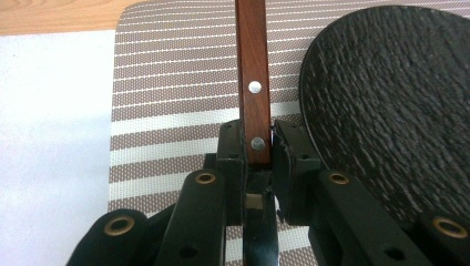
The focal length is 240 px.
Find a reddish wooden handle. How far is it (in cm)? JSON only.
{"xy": [253, 67], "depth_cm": 9.7}
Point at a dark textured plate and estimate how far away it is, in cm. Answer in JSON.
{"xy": [386, 71], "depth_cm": 19.1}
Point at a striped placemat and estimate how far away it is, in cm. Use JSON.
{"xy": [175, 96], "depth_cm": 18.5}
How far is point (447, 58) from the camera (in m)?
0.196
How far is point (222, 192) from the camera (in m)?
0.068
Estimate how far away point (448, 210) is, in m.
0.147
